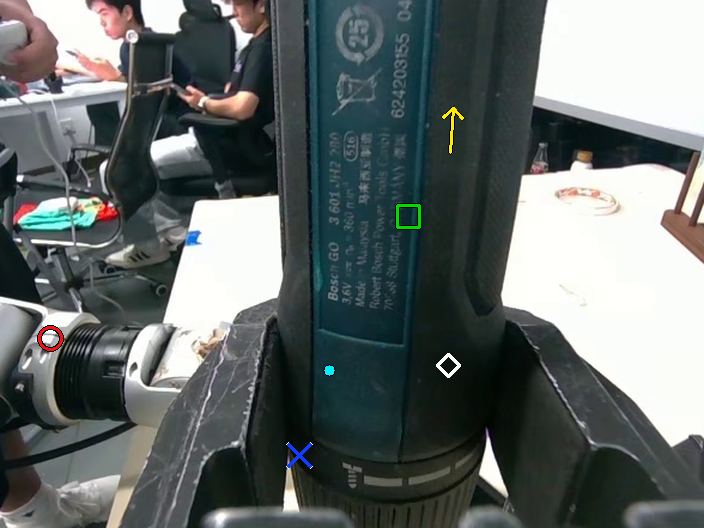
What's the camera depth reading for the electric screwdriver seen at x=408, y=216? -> 0.060 m.
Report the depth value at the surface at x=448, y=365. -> 0.069 m.
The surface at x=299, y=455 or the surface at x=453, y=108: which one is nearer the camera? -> The surface at x=453, y=108.
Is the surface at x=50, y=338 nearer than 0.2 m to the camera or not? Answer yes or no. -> No.
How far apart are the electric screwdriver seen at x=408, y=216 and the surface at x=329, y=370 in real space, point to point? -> 0.027 m.
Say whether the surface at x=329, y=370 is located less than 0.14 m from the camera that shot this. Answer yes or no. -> Yes.
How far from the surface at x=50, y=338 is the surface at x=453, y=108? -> 0.301 m.
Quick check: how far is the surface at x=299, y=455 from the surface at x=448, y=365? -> 0.033 m.
